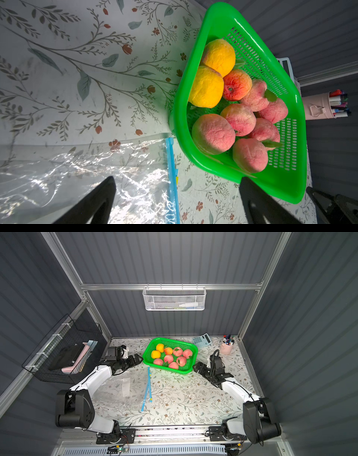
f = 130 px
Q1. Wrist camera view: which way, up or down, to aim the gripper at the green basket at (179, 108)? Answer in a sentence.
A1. In the camera picture, the jaws need to travel toward the green basket at (179, 108) by going up.

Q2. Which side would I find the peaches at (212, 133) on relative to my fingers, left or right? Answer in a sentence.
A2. Relative to the end effector, the peaches at (212, 133) falls on the right.

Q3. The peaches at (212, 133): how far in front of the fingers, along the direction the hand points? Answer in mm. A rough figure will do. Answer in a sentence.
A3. The axial distance from the jaws to the peaches at (212, 133) is 105 mm.

